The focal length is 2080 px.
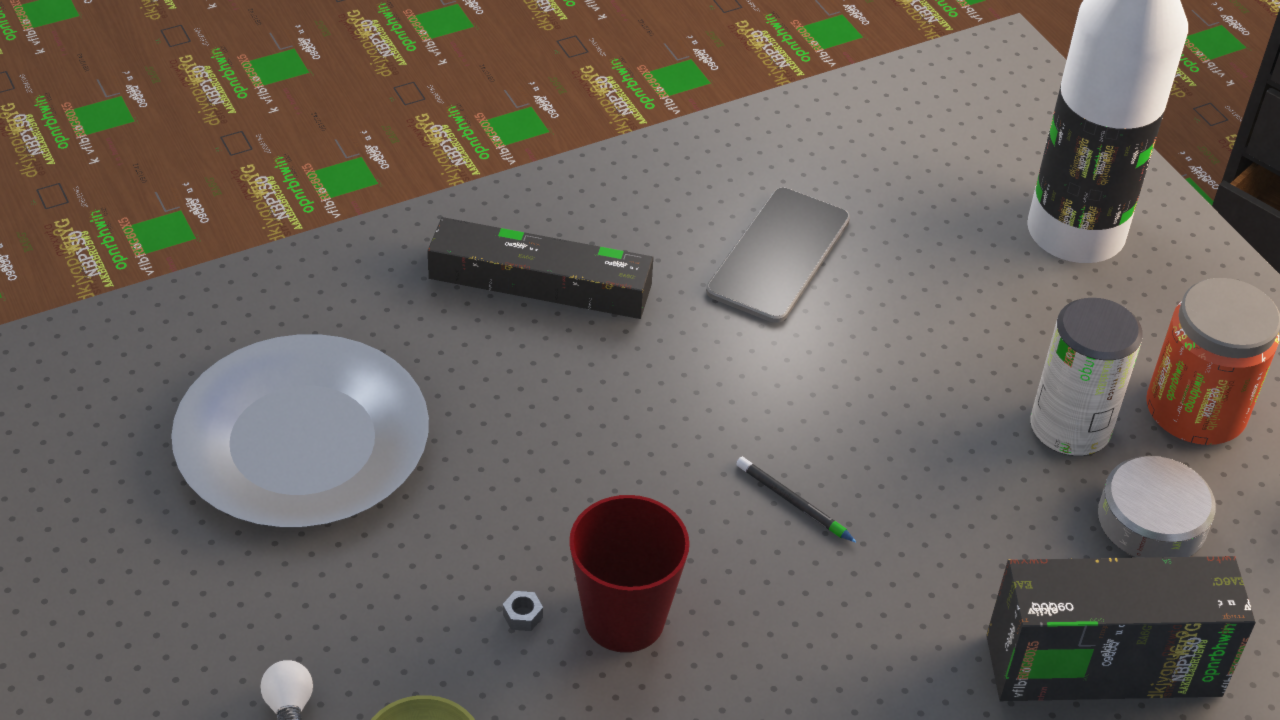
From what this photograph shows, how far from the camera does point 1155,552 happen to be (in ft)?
5.205

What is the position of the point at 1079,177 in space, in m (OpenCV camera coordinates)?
(0.371, -0.154, 1.757)

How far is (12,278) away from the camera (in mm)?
2919

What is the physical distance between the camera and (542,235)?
1.817 metres

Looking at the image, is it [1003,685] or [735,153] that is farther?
[735,153]

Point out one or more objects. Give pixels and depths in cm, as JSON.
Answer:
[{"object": "box", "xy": [1118, 628], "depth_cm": 144.7}, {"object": "nut", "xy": [520, 602], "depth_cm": 154.2}]

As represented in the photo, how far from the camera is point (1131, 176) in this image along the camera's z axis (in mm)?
1755

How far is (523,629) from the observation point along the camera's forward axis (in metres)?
1.531

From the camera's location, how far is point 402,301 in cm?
175.5

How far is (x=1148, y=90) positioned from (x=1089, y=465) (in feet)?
1.007

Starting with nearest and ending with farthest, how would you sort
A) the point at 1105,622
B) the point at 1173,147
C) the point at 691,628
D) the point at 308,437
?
the point at 1105,622
the point at 691,628
the point at 308,437
the point at 1173,147

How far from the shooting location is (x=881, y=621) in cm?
155.2

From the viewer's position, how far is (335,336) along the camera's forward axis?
1.699 metres

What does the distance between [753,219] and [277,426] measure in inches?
18.22

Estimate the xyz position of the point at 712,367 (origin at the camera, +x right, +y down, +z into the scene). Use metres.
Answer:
(0.060, 0.006, 1.719)

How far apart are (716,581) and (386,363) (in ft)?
1.081

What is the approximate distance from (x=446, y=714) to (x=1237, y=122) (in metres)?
2.186

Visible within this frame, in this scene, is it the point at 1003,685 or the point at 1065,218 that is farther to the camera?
the point at 1065,218
